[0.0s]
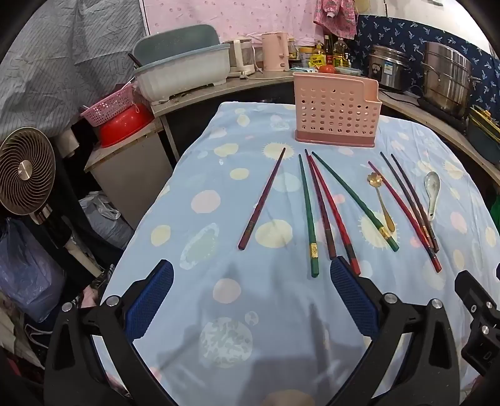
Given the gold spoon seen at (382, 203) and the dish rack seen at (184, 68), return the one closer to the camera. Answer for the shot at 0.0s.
The closer one is the gold spoon.
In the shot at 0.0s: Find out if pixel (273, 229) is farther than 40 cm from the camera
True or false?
False.
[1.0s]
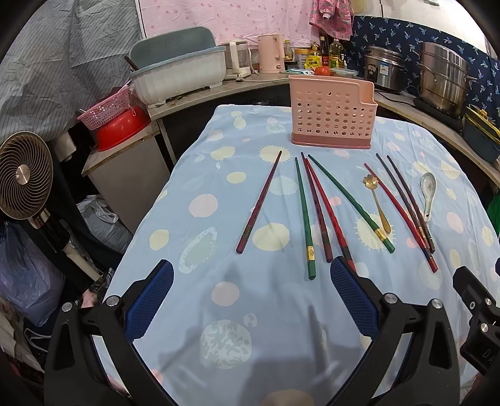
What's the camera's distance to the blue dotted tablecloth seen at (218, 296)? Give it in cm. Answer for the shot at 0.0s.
Depth: 18.0 cm.
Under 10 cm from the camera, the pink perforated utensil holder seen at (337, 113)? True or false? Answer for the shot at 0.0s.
False.
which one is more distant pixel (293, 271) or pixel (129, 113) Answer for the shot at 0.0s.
Pixel (129, 113) is further.
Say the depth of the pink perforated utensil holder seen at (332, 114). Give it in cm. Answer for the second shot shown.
Close to 32.8 cm.
